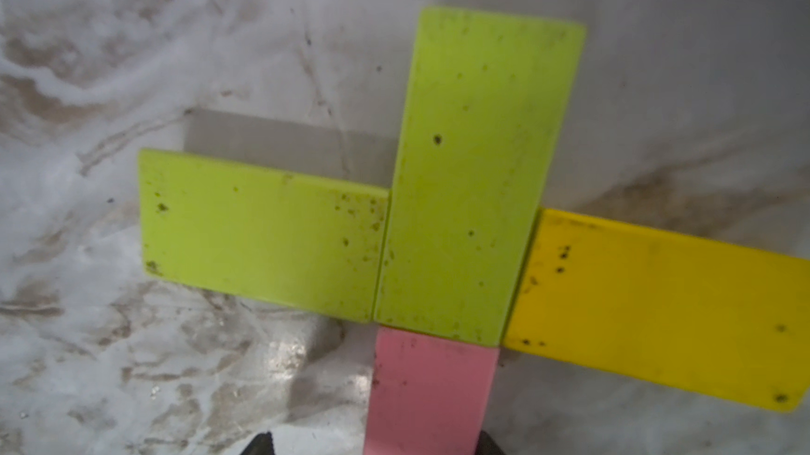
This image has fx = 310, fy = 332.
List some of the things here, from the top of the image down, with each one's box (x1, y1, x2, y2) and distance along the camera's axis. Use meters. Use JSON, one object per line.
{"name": "green block", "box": [374, 8, 584, 346], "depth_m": 0.058}
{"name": "green block", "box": [138, 149, 388, 322], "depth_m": 0.071}

